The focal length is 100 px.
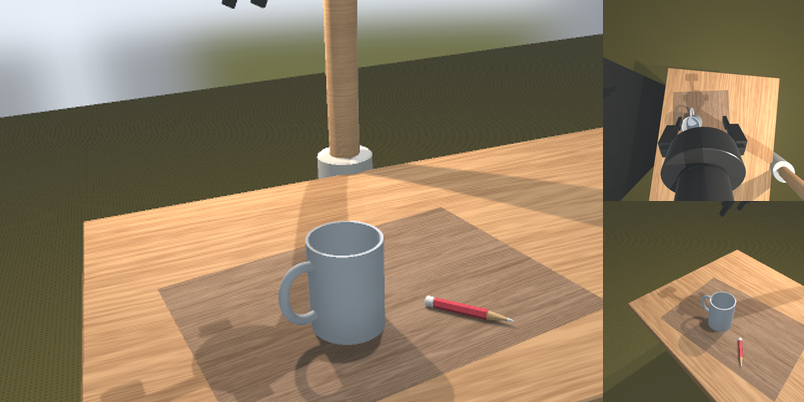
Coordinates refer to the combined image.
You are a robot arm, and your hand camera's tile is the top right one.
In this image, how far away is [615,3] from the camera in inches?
59.67

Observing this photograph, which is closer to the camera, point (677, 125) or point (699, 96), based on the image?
point (677, 125)

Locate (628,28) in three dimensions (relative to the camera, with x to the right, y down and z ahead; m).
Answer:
(-1.142, -1.104, 1.471)

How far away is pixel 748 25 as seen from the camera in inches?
52.06

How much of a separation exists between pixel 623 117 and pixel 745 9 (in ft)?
6.282

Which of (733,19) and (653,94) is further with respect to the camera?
(733,19)

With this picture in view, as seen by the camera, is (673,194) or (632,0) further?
(632,0)

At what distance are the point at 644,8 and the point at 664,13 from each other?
0.336m

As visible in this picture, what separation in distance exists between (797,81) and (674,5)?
2008mm

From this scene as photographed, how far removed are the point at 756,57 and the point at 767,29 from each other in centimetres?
41.3

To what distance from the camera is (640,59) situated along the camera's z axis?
1.424m

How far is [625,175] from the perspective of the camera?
732 mm

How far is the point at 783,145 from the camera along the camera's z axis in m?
1.195

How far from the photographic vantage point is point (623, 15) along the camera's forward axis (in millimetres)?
1492

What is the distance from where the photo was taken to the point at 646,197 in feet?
4.240

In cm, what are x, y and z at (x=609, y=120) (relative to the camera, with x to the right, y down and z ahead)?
(-55.6, 11.8, 57.3)

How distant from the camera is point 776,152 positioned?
3.925 feet
